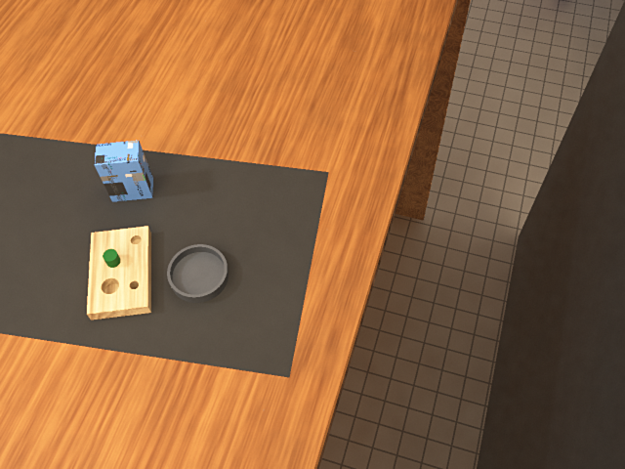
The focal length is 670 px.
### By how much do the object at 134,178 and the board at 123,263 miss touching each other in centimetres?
4.7

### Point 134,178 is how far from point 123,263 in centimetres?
9.6

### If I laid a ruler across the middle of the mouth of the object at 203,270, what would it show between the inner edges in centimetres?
5.7

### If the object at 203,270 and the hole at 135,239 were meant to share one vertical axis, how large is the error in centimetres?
7.9

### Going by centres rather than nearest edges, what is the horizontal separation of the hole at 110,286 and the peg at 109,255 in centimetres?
2.9

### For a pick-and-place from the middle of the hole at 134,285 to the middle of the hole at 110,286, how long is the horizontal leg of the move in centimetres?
2.5

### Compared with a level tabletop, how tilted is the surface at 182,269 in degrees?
1

